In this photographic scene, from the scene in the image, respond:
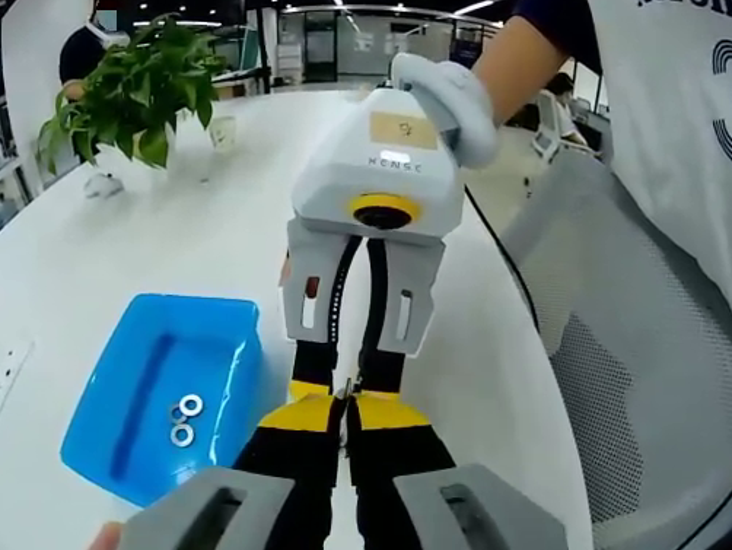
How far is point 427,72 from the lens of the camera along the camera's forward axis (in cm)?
10.8

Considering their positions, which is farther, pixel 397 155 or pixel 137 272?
pixel 137 272

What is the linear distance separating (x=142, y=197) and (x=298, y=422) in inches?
23.32

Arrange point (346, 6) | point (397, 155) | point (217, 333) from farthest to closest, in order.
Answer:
point (346, 6) → point (217, 333) → point (397, 155)

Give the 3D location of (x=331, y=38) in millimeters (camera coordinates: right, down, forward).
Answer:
(-596, -4760, 4854)

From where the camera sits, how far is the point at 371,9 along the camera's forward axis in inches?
174.63

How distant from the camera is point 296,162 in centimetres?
58.2

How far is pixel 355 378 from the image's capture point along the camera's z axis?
0.779ft

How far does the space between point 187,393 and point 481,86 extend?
11.11 inches

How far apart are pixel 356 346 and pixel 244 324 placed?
0.096 meters

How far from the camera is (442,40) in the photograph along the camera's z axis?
4.768 meters

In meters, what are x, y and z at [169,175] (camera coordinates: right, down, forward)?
(-0.421, -0.211, 0.541)

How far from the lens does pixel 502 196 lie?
2.301 meters

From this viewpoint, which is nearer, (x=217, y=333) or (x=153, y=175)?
(x=217, y=333)

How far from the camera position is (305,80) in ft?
17.629

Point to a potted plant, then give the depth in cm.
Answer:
[139,86], 30.0 cm

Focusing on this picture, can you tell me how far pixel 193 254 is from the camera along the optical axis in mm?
345

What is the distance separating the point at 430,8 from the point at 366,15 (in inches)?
52.27
